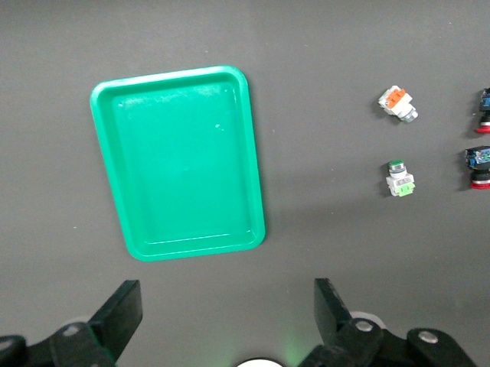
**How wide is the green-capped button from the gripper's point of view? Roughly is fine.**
About 2 inches across.

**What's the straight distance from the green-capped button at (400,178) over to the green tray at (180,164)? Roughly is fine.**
Straight line: 16 inches.

